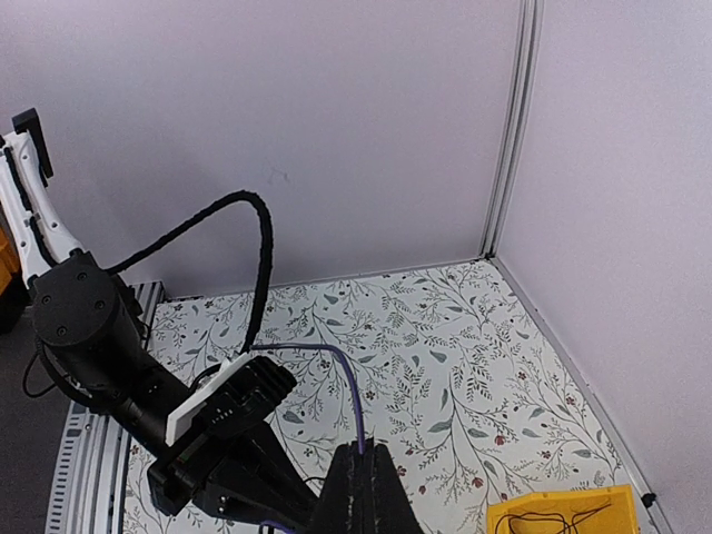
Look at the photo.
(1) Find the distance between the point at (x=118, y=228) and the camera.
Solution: ~0.641 metres
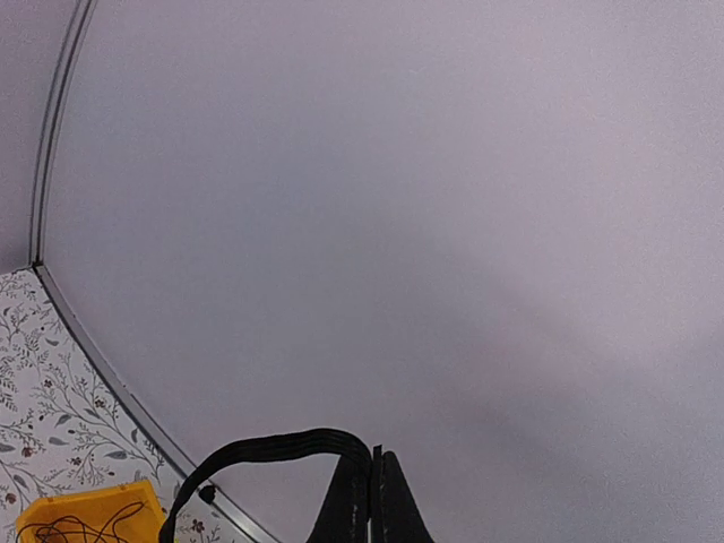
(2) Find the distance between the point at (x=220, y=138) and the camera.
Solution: ~0.360 metres
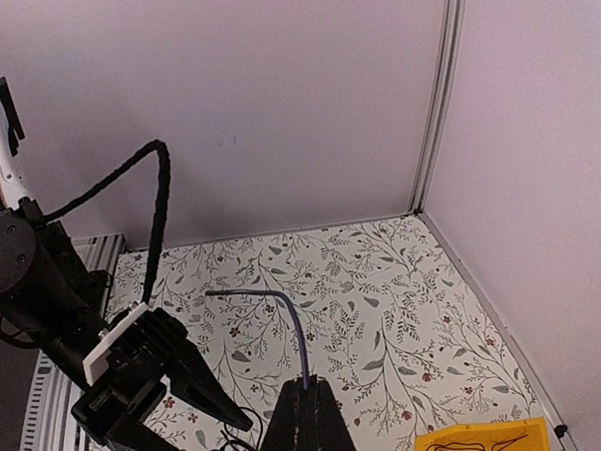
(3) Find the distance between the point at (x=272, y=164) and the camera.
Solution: ~0.705 metres
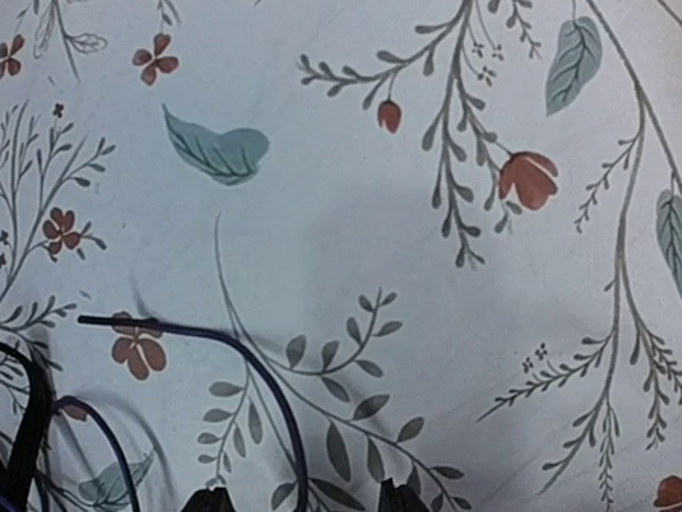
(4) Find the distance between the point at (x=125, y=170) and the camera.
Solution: ~0.114 metres
